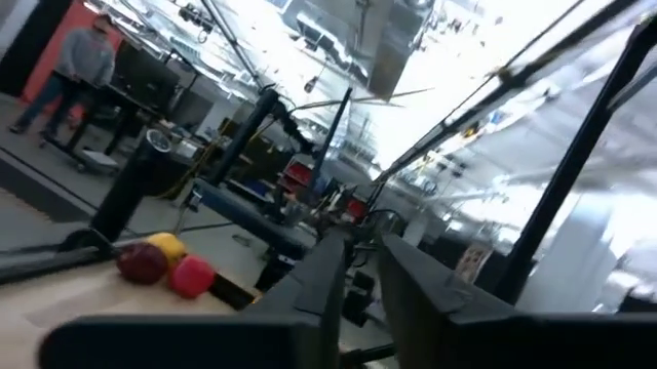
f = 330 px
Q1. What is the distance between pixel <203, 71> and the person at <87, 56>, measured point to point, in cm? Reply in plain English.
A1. The distance of pixel <203, 71> from the person at <87, 56> is about 172.5 cm.

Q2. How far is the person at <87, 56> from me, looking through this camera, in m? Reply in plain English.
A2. Along the camera's viewing axis, the person at <87, 56> is 3.116 m out.

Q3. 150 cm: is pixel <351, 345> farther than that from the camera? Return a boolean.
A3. False

